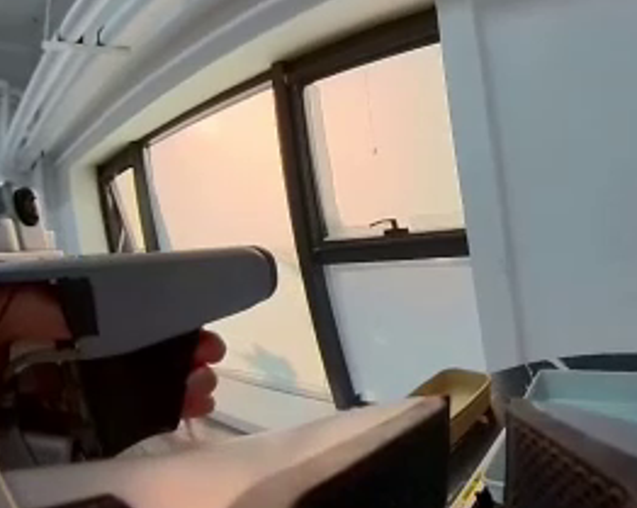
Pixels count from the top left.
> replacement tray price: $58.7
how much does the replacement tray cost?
$58.7
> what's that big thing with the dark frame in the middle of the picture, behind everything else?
it's a window with several panes.
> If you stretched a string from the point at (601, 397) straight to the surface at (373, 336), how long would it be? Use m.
1.46 meters
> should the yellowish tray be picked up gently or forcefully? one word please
gently
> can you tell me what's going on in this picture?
it's a tilted indoor view of a dark-framed window and pale walls, with someone's fingers around a grey and black device on the left and a few containers at the lower right.
